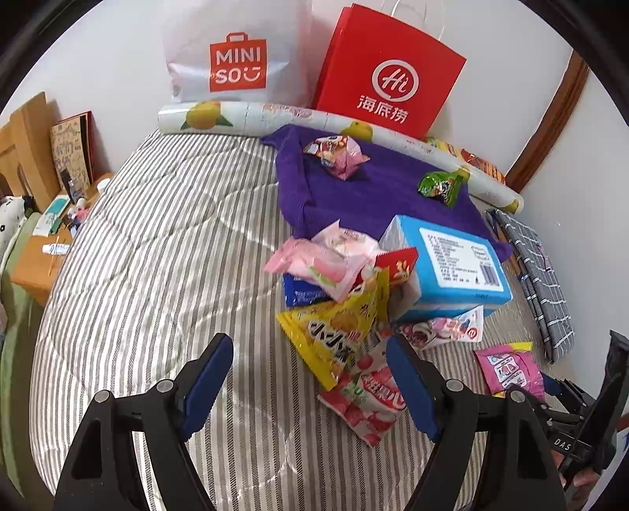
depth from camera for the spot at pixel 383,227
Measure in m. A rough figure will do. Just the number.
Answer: 0.24
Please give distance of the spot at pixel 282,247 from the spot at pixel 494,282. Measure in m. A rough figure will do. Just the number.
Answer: 0.23
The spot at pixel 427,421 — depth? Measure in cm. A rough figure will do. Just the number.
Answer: 6
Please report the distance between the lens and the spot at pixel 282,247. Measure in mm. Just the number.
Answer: 200
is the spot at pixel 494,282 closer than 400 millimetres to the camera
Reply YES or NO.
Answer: YES
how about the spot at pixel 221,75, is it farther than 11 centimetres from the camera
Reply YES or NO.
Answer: YES
